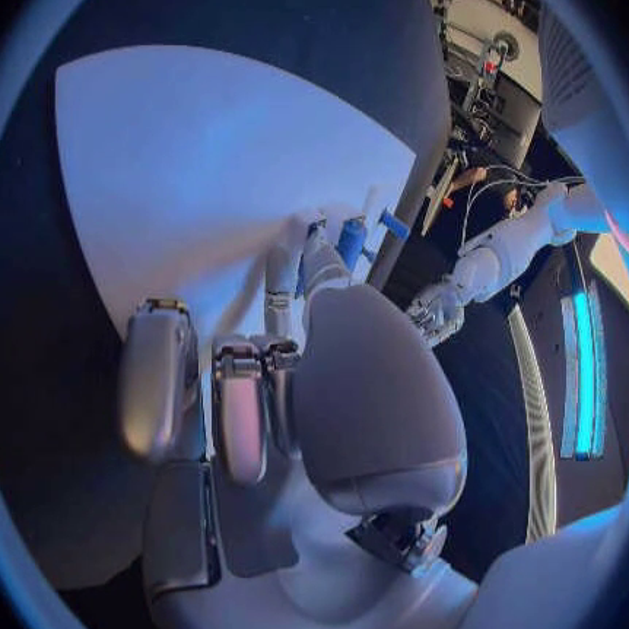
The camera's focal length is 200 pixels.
Along the viewing direction, how far away is the point at (282,148)? Answer: 0.091m
What's the camera's distance to the point at (209,296)? Answer: 0.105m
Say which is nearer to the lens: the point at (261,282) or the point at (222,289). Answer: the point at (222,289)
Give the 3D distance separating the point at (261,282) and the point at (283,121). Answer: 0.086m
Estimate the distance from the camera to the point at (283,121). Answer: 0.082m
